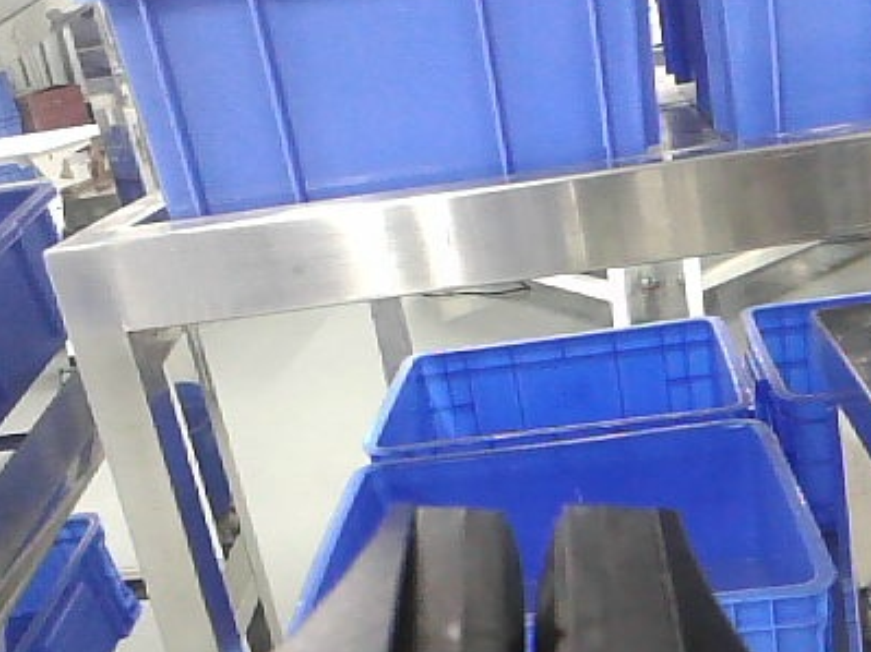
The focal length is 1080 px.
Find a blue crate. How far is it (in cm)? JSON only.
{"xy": [468, 42], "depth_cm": 64.7}
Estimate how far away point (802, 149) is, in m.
0.61
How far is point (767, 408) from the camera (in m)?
1.20
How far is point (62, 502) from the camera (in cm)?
107.1
